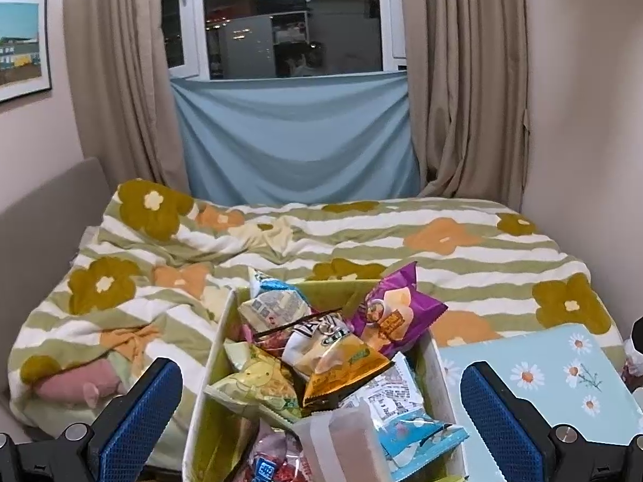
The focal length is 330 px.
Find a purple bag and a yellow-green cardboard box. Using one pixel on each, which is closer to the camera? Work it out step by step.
Purple bag: pixel (392, 317), depth ≈ 36.1 cm
Yellow-green cardboard box: pixel (218, 439), depth ≈ 31.3 cm
Comparison: 31.3 < 36.1
Answer: yellow-green cardboard box
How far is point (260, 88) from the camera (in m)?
1.367
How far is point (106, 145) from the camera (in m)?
1.239
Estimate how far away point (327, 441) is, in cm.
25.2
